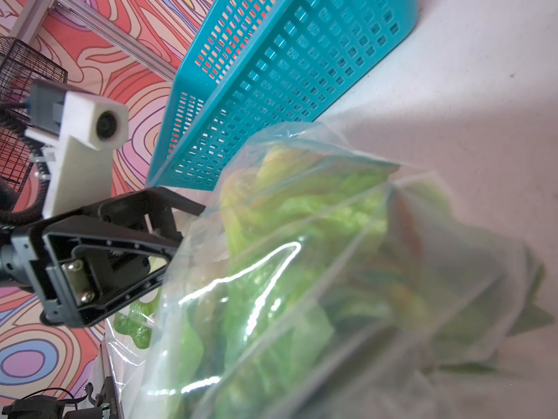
Q: What depth would a depth sensor at the camera report for the point at (320, 75)?
A: Approx. 8 in
Q: The point at (209, 173) is it farther from camera than the point at (495, 210)? (yes/no)
A: Yes
Q: how about the point at (517, 120), is it farther than 9 in from the camera
(yes/no)
A: No
Q: In the actual world, the point at (538, 35) is how far from the point at (320, 75)?
A: Approx. 5 in
Q: What's the distance to the point at (198, 83) from the camera position?
A: Approx. 17 in
Q: Find the real distance, not the image one, between the point at (75, 154) and the point at (209, 173).
A: Approx. 5 in
Q: Report the depth value at the point at (75, 154).
A: Approx. 7 in
Q: Please give distance of the point at (517, 120) from the point at (198, 83).
A: Approx. 17 in
